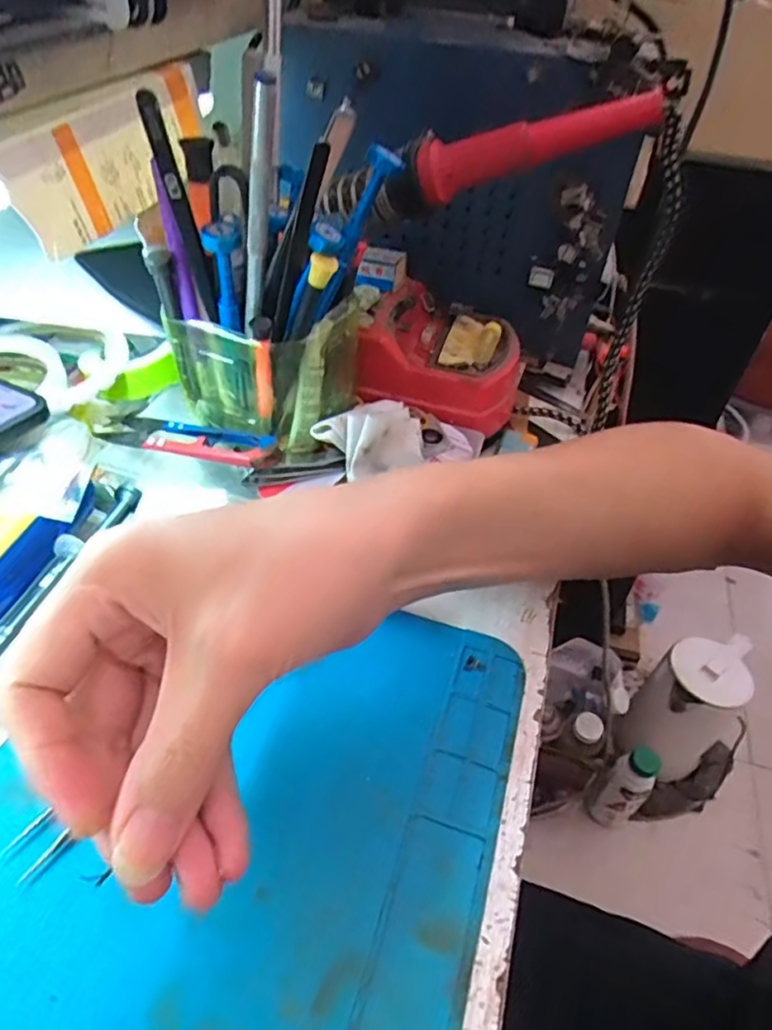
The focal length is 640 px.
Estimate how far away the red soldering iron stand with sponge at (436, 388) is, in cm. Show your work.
Opposite edges: (359, 332), (520, 380)
Actual span: about 10.9 cm
Span in the image = sqrt((520 - 359)^2 + (380 - 332)^2) = 168 px
Distance from the camera = focal length * actual span / span in the image = 640 * 10.9 / 168 = 41.5 cm
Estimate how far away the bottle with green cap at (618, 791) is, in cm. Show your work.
Opposite edges: (591, 819), (656, 754)
Actual span: about 14.1 cm
Span in the image = sqrt((656 - 591)^2 + (819 - 754)^2) = 92 px
Distance from the camera = focal length * actual span / span in the image = 640 * 14.1 / 92 = 98.1 cm
